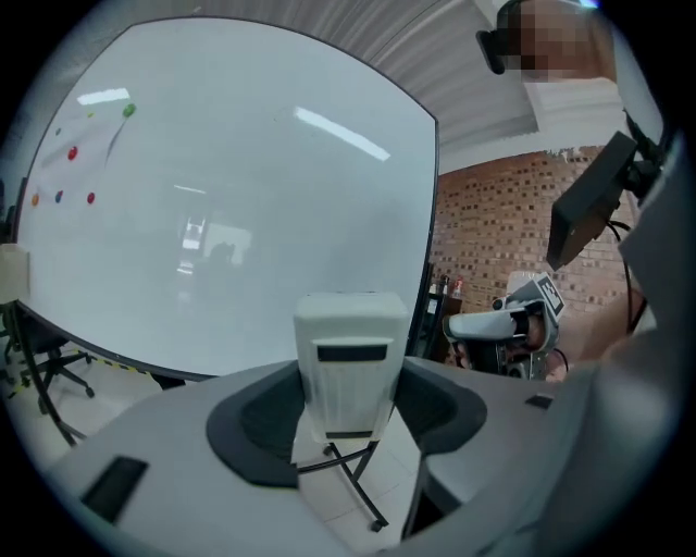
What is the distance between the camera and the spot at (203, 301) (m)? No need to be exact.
~0.22 m
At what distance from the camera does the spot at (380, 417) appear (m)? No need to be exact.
~0.08 m
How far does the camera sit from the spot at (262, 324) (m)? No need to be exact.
~0.27 m
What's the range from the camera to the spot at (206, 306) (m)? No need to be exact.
~0.22 m
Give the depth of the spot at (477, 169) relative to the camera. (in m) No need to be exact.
~1.43 m
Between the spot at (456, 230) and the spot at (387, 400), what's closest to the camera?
the spot at (387, 400)
